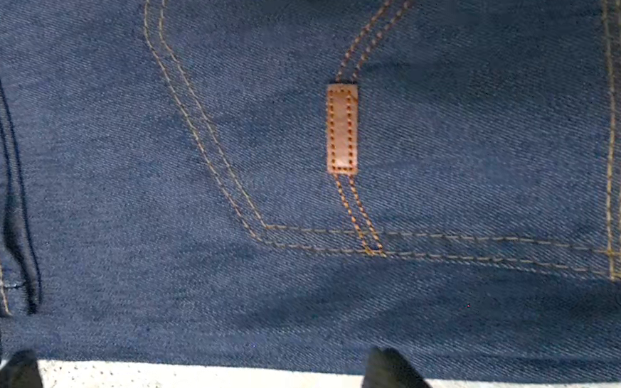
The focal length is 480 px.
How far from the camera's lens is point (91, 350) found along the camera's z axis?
215 millimetres

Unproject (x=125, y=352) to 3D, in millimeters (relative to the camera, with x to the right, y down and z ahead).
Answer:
(-83, 65, 213)

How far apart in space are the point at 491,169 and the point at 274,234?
75 mm

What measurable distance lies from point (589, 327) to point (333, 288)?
0.250 ft

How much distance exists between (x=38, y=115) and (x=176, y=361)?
11.5 cm

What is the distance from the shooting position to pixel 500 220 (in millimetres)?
180

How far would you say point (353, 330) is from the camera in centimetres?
19.1

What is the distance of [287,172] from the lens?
17.9cm

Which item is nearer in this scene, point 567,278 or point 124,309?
point 567,278

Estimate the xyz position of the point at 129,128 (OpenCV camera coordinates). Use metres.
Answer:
(-0.071, -0.023, 0.178)

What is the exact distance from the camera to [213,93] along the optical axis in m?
0.172

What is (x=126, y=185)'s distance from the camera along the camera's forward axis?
18.7cm

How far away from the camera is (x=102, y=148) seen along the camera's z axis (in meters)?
0.182

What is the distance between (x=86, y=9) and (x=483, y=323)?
173 mm

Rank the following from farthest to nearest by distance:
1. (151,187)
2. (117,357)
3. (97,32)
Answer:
(117,357) → (151,187) → (97,32)

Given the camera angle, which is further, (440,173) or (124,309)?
(124,309)

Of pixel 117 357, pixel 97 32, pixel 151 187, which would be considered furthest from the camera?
pixel 117 357

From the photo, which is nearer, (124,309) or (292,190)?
(292,190)

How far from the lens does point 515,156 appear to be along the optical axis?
0.171 meters

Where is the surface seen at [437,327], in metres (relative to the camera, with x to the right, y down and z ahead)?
(0.039, 0.039, 0.185)

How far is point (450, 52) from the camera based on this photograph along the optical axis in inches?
6.31

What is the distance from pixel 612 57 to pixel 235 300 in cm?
14.4

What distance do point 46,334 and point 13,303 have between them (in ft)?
0.067
